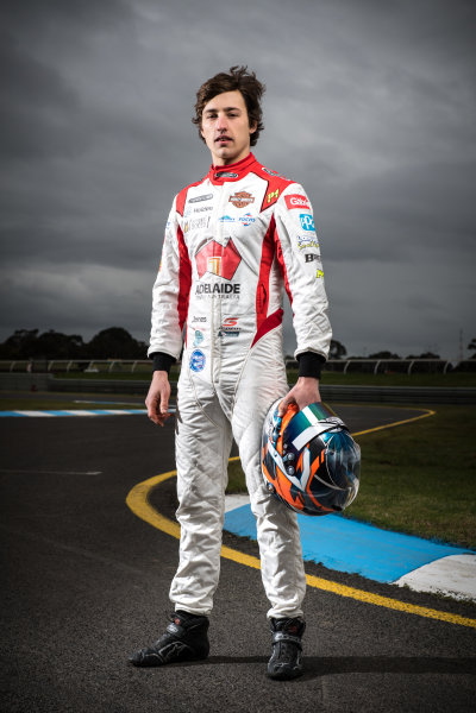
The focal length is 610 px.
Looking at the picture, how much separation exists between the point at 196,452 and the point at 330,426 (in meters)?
0.69

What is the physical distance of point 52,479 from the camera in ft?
21.0

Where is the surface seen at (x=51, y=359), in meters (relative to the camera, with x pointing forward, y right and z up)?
(47.28, -14.32, -0.23)

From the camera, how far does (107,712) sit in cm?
210

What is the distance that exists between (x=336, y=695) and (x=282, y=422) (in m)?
1.00

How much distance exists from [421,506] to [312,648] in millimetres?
2553

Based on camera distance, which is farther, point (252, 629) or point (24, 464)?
point (24, 464)

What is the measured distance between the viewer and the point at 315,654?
2553mm

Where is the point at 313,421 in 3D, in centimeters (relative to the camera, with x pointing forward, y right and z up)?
(232, 29, -24)

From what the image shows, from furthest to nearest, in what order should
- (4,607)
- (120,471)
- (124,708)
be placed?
(120,471), (4,607), (124,708)

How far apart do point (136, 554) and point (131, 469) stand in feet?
10.4

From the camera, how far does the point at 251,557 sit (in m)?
3.82

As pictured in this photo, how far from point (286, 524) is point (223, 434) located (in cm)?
49

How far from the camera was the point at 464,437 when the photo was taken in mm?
10172

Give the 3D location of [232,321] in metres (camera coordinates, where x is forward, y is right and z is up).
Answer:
(2.63, -0.02, 0.15)

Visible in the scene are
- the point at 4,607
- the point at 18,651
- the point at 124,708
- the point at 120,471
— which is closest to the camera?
the point at 124,708

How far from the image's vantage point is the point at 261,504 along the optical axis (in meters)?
2.57

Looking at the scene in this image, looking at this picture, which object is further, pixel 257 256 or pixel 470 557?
pixel 470 557

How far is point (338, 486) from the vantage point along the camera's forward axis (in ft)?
7.48

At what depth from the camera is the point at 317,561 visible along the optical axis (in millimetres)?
3711

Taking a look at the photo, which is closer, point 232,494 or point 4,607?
point 4,607

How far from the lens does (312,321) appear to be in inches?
97.3

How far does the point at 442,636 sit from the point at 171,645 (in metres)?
1.16
